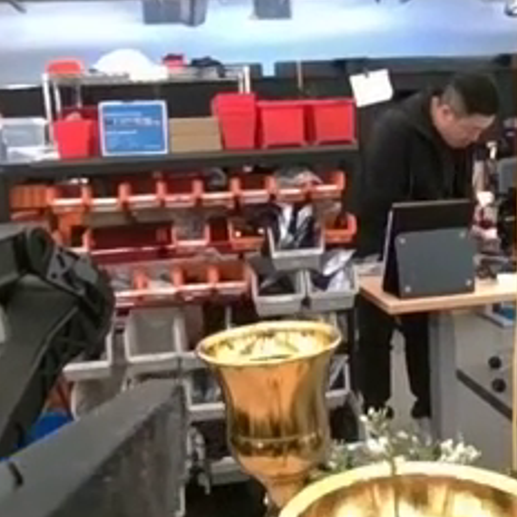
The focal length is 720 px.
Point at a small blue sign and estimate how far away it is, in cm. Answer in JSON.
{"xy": [130, 121], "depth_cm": 199.1}
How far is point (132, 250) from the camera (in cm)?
211.2
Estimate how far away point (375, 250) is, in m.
2.246
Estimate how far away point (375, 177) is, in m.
2.230
